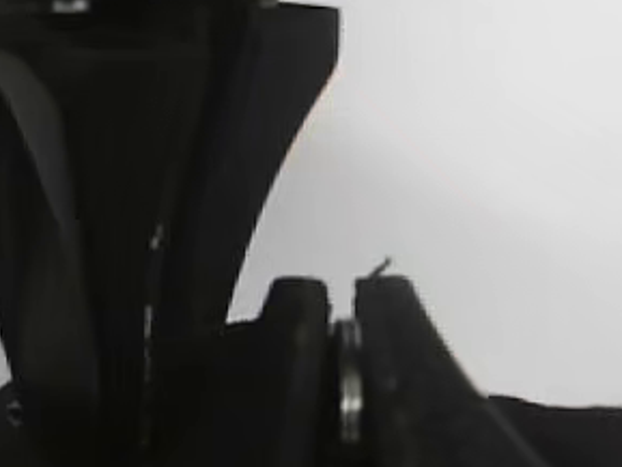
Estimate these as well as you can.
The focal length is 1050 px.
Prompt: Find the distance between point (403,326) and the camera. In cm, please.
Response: 10.5 cm

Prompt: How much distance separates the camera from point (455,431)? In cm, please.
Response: 8.7 cm

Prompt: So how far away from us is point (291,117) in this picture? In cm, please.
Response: 15.8 cm

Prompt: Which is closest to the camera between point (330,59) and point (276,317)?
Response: point (276,317)

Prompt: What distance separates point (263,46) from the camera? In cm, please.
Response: 14.6 cm

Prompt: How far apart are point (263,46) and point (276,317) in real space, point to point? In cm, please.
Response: 5.2 cm

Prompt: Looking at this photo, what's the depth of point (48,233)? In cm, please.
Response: 15.0 cm

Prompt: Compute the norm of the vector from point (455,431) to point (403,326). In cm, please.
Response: 1.9 cm

